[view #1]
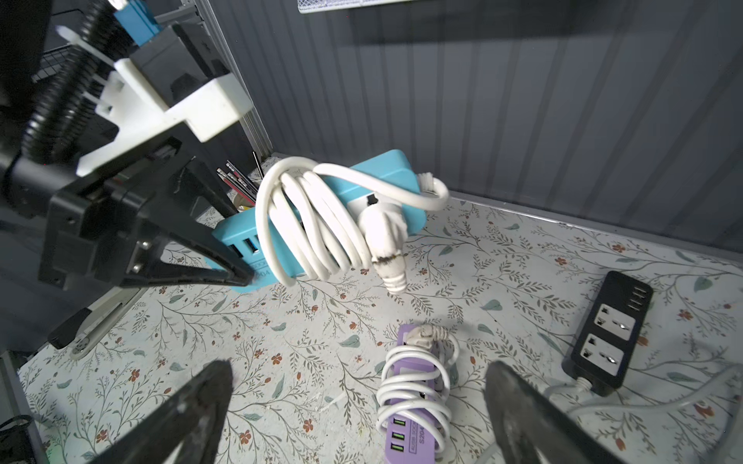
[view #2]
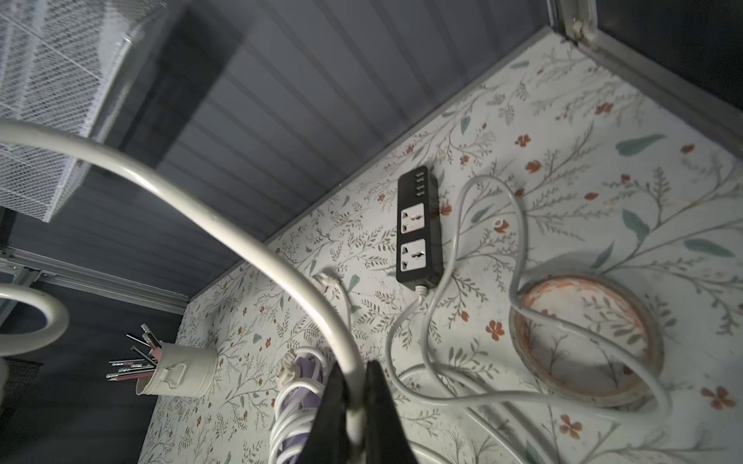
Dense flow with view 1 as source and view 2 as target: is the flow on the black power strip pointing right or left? left
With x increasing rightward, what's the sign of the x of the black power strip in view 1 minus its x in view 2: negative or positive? positive
